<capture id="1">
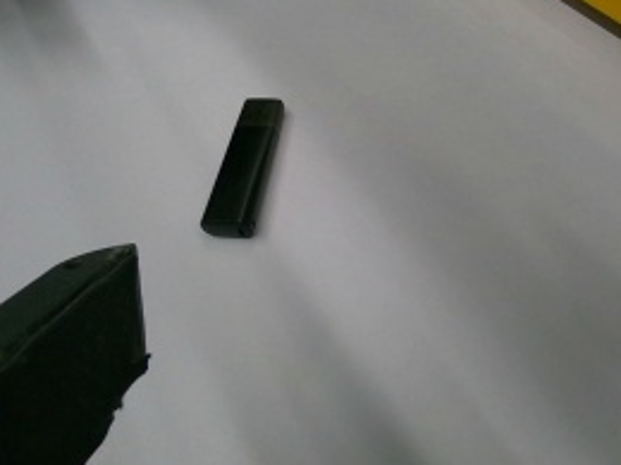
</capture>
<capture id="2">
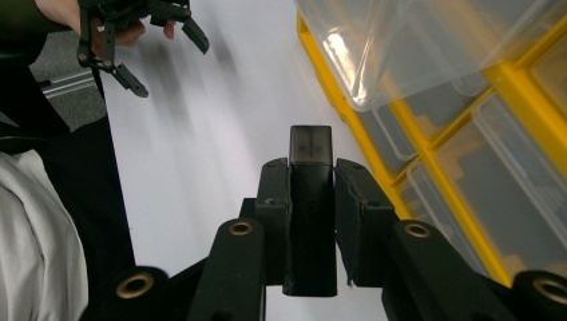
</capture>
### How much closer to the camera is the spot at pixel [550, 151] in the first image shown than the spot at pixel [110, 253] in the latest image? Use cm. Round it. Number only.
19

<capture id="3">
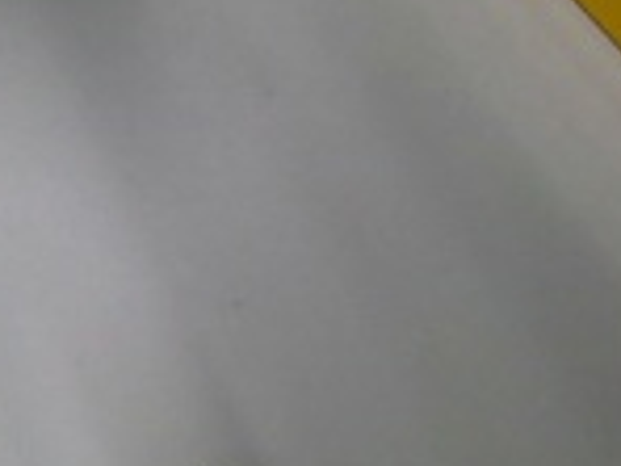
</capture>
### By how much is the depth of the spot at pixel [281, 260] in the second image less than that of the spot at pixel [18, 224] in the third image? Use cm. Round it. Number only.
14

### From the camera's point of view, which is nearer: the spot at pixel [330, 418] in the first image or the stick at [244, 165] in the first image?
spot at pixel [330, 418] in the first image

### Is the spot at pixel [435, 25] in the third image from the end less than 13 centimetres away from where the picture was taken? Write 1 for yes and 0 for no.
0

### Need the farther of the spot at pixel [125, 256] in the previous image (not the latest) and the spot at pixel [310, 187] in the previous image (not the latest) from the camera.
spot at pixel [125, 256] in the previous image (not the latest)

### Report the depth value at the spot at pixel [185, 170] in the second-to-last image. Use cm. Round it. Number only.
36

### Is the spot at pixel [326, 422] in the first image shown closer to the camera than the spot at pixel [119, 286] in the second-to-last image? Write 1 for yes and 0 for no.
0

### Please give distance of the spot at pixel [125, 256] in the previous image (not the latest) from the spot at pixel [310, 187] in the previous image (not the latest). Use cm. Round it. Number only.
38

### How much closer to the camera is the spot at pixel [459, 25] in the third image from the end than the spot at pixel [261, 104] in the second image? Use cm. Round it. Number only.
17

